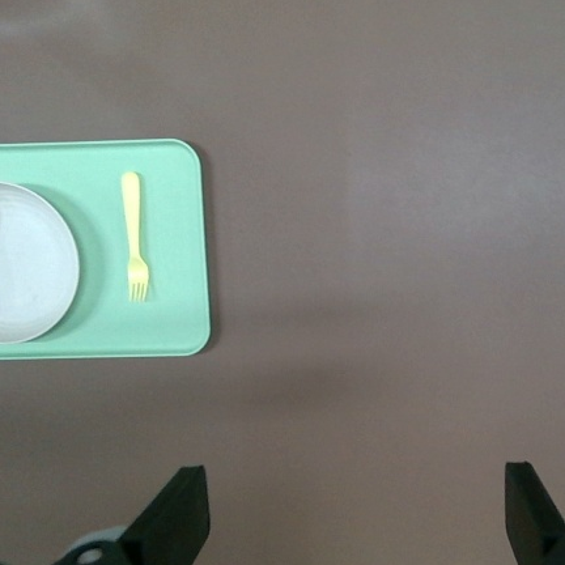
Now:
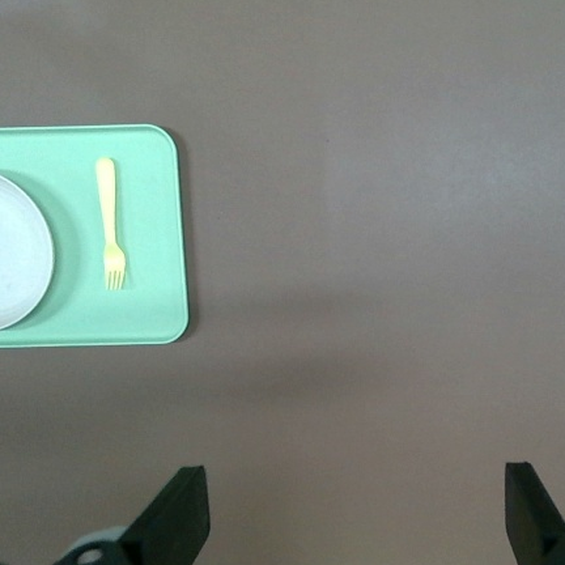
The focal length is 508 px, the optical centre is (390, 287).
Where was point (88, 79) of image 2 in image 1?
[115, 95]
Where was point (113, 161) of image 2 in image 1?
[138, 175]
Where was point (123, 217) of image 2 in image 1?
[147, 230]
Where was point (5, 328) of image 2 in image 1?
[31, 340]
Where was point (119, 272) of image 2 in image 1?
[143, 284]
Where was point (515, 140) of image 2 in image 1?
[537, 153]
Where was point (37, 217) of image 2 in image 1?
[63, 230]
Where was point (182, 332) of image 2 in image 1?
[204, 344]
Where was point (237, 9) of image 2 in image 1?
[261, 26]
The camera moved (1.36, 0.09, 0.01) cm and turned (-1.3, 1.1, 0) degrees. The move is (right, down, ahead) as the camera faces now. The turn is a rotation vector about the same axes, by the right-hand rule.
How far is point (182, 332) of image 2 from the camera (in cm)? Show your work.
Match in image 1: (204, 344)
Lens distortion: small
Without the rotation = (204, 344) rotated by (1.3, -1.1, 0) degrees = (193, 333)
Parallax in x = 193 - 182 = 11 px
Pixels from centre = 193 - 390 = -197 px
Depth = (focal length * move right - pixels from centre * move ahead) / parallax = (508 * 1.36 - (-197) * 0.01) / 11 = (690.88 - (-1.97)) / 11 = 692.85 / 11 = 63.0 cm
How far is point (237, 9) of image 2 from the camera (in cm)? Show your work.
Match in image 1: (261, 26)
Lens distortion: small
Without the rotation = (261, 26) rotated by (1.3, -1.1, 0) degrees = (249, 10)
Parallax in x = 249 - 237 = 12 px
Pixels from centre = 249 - 390 = -141 px
Depth = (focal length * move right - pixels from centre * move ahead) / parallax = (508 * 1.36 - (-141) * 0.01) / 12 = (690.88 - (-1.41)) / 12 = 692.29 / 12 = 57.7 cm
